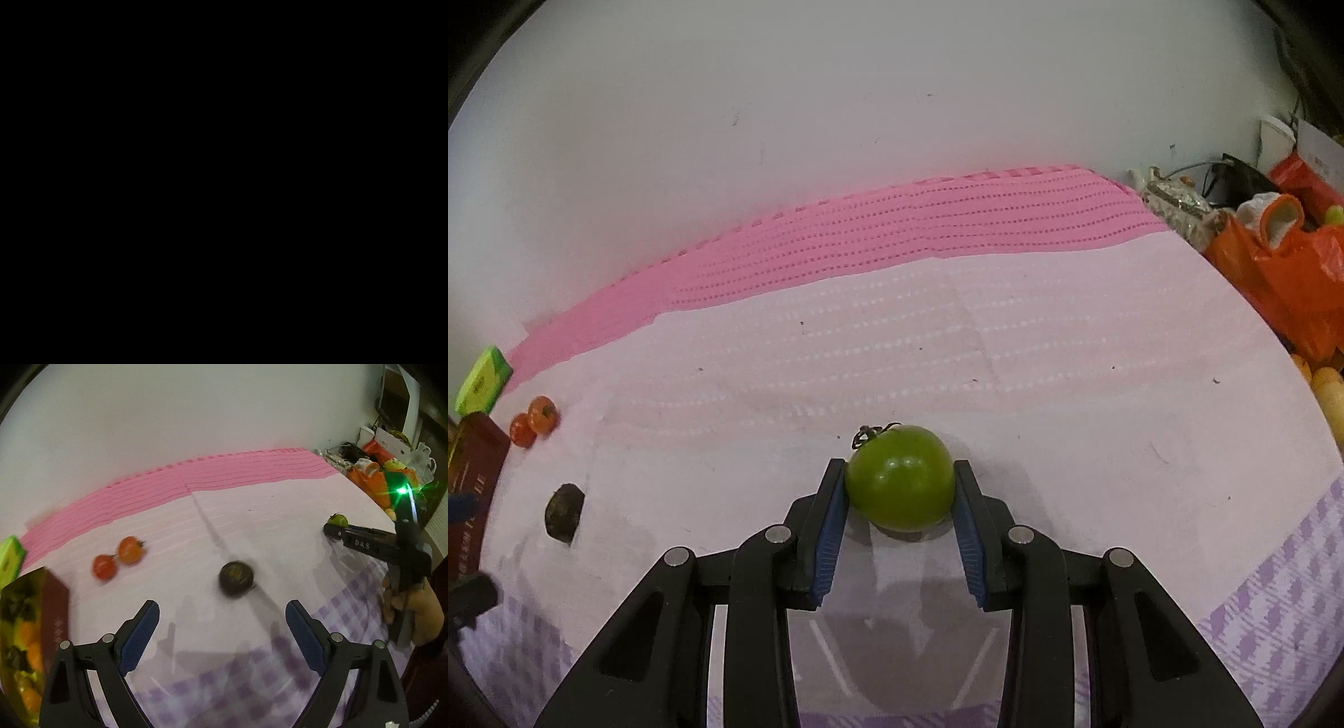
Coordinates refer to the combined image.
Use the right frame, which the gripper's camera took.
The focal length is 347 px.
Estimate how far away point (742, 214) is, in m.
0.322
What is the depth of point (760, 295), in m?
0.231
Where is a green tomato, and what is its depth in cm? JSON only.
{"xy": [900, 478], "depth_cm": 9.7}
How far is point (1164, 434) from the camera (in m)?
0.123
